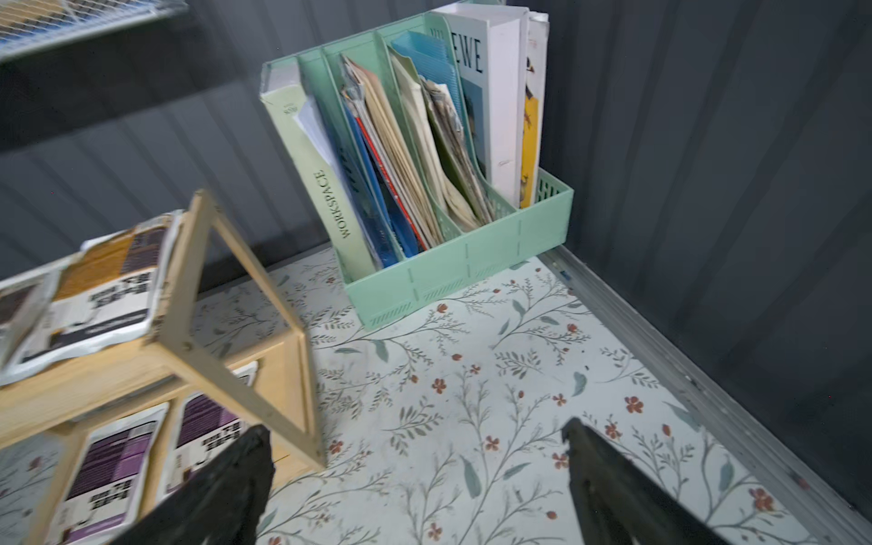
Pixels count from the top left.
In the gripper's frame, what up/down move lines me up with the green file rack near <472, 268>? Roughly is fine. Down by 0.11m.
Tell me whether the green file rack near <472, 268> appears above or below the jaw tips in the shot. Above.
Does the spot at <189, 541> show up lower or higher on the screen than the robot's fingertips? Lower.
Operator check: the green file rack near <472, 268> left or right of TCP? Right.
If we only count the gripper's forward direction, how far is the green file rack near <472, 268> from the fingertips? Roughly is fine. Approx. 0.33m.
